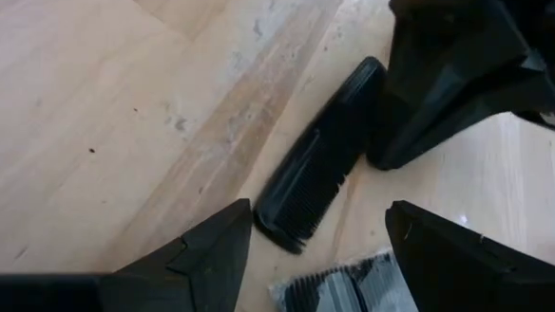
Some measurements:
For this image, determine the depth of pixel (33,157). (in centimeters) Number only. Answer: 8.9
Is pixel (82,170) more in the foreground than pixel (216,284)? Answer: No.
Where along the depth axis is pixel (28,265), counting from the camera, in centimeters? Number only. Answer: 8.0
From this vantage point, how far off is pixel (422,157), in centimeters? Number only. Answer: 17.5
